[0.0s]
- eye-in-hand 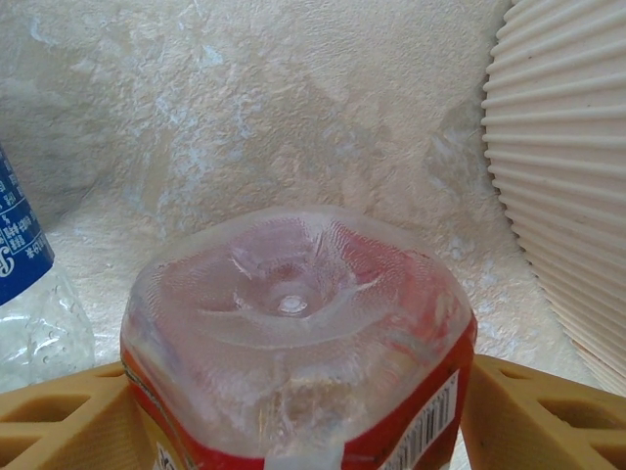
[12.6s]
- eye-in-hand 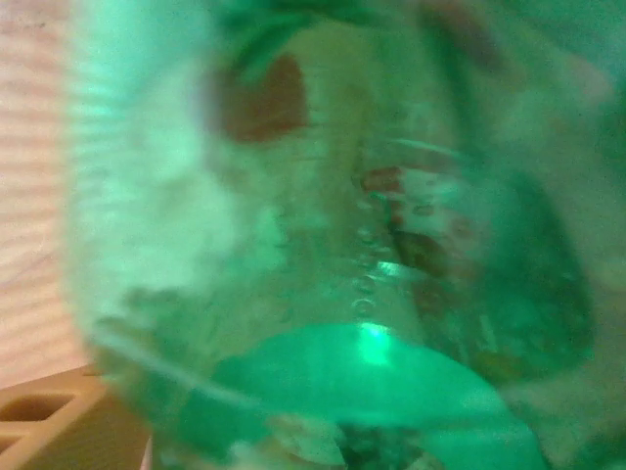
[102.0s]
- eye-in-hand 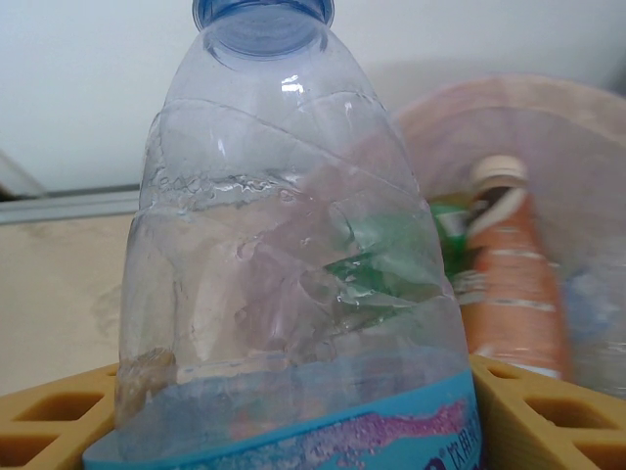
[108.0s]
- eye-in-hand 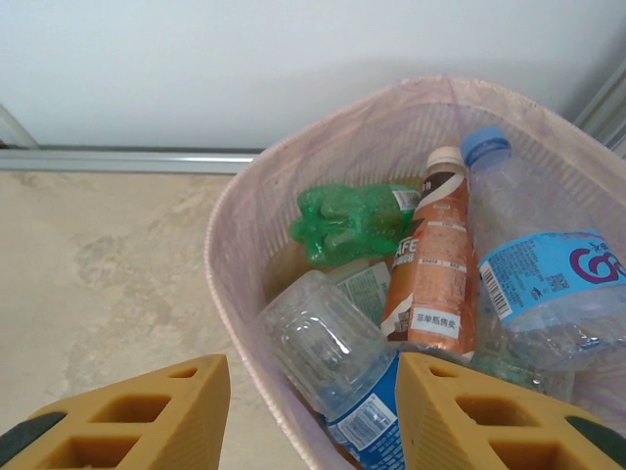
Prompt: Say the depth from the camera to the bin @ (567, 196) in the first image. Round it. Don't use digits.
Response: Nine centimetres.

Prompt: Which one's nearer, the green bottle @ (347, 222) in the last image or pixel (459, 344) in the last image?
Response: Pixel (459, 344) in the last image.

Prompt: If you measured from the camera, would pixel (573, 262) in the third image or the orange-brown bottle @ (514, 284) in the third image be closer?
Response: The orange-brown bottle @ (514, 284) in the third image.

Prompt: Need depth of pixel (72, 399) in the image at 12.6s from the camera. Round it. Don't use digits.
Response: Seven centimetres.

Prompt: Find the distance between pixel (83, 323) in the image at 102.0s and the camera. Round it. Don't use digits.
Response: Fifty centimetres.

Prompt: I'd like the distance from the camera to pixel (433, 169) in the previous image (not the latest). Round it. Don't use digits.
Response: Twenty-eight centimetres.

